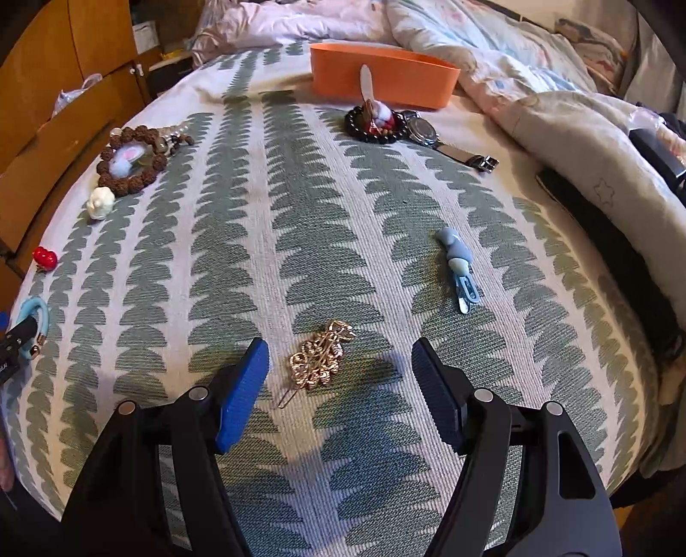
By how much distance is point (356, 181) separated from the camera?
0.18m

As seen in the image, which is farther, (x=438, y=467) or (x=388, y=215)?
(x=388, y=215)

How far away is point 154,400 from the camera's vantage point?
0.11 m

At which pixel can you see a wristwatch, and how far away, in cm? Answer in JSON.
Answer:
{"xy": [429, 133], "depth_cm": 23.4}

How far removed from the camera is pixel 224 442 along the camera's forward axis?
2.37 inches

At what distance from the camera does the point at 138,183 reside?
0.698ft

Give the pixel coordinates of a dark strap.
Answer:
(613,243)

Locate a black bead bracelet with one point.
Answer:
(373, 122)

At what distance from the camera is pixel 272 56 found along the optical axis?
0.51 meters

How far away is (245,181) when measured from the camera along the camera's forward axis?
0.20 metres

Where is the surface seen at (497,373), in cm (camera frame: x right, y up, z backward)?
(8.6, -5.4, -11.8)

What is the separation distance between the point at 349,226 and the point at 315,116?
176 millimetres

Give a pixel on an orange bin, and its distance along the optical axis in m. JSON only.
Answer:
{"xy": [382, 75], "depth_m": 0.247}

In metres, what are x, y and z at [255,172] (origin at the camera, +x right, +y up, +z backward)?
(-0.070, 0.086, -0.204)

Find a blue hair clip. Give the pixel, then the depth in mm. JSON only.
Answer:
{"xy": [459, 266], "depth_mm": 137}

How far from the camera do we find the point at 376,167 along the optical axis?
0.19 m

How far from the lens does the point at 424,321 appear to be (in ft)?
0.45

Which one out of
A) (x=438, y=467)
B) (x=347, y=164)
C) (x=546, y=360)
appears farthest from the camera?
(x=347, y=164)

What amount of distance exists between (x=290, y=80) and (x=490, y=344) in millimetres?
460

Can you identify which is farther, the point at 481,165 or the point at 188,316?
the point at 481,165

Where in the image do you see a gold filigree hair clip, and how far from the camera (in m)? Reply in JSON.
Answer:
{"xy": [322, 362], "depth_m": 0.125}

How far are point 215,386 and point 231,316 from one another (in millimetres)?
66

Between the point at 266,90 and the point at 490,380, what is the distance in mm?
462
